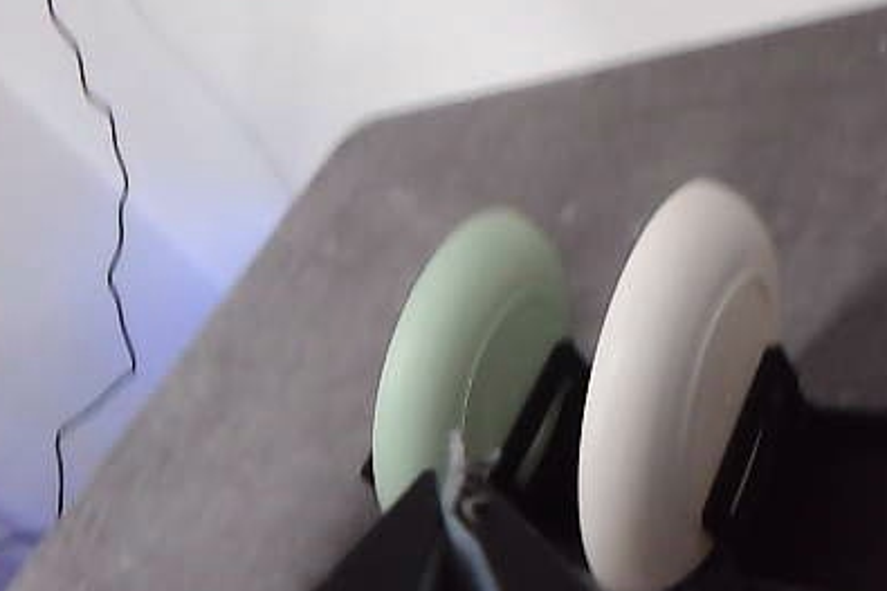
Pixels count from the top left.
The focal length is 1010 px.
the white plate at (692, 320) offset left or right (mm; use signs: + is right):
+98
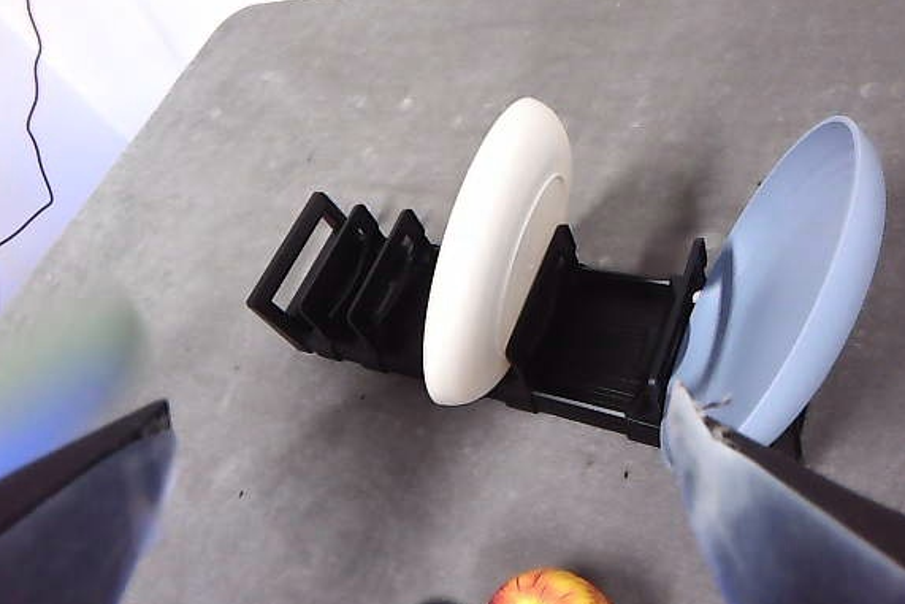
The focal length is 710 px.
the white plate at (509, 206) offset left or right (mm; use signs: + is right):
+42
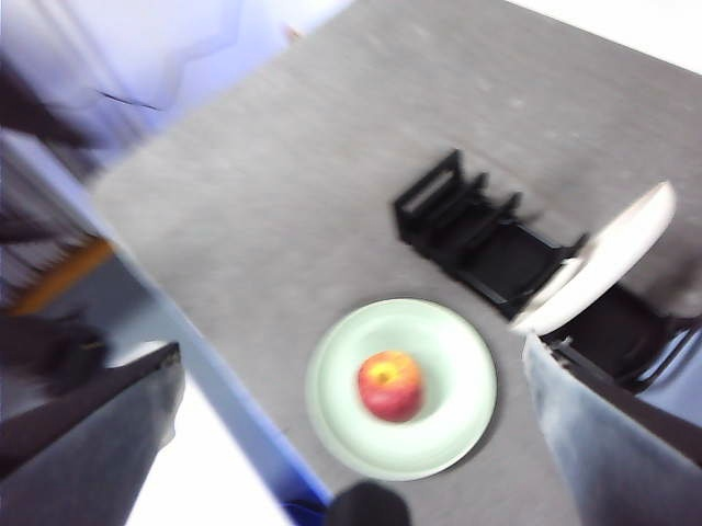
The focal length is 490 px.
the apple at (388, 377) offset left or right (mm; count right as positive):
+31
